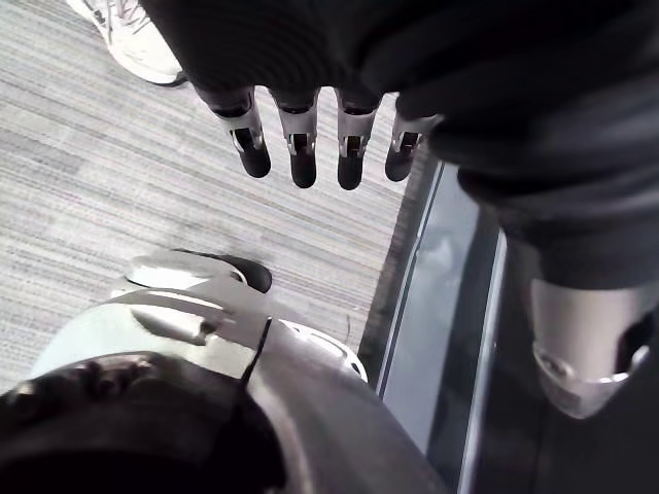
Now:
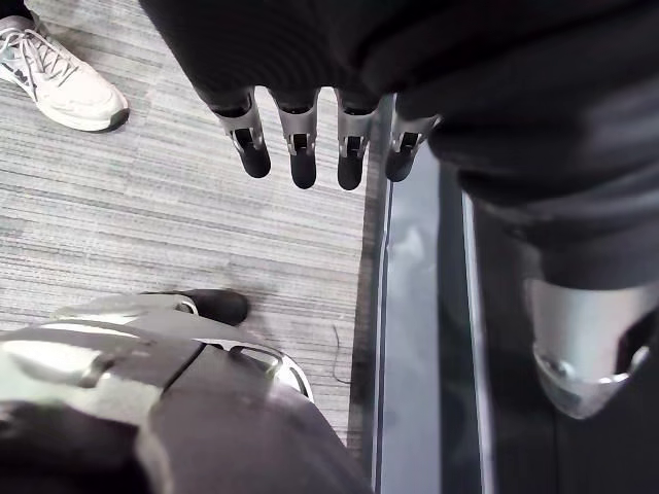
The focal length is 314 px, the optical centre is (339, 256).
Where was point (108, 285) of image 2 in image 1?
[149, 235]
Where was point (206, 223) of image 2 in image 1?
[247, 194]
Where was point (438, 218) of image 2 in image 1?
[471, 234]
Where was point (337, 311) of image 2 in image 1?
[353, 302]
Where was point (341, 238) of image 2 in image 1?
[371, 232]
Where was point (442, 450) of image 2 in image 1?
[429, 452]
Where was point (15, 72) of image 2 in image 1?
[95, 12]
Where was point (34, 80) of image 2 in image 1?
[111, 23]
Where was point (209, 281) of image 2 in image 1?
[240, 250]
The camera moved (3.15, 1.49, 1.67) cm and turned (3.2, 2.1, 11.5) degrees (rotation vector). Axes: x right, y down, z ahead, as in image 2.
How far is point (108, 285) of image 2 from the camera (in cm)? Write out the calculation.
Match in image 1: (149, 235)
Lens distortion: small
Without the rotation = (149, 235) rotated by (-3.2, -2.1, -11.5) degrees = (134, 293)
Disparity in x = 134 - 108 = 26 px
Pixels from centre = 134 - 339 = -205 px
Depth = (focal length × move right - pixels from centre × move ahead) / disparity = (314 × 3.15 - (-205) × 1.67) / 26 = (989.1 - (-342.35)) / 26 = 1331.45 / 26 = 51.2 cm
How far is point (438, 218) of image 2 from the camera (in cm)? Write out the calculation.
Match in image 1: (471, 234)
Lens distortion: small
Without the rotation = (471, 234) rotated by (-3.2, -2.1, -11.5) degrees = (452, 227)
Disparity in x = 452 - 438 = 14 px
Pixels from centre = 452 - 339 = 113 px
Depth = (focal length × move right - pixels from centre × move ahead) / disparity = (314 × 3.15 - 113 × 1.67) / 14 = (989.1 - 188.71) / 14 = 800.39 / 14 = 57.2 cm
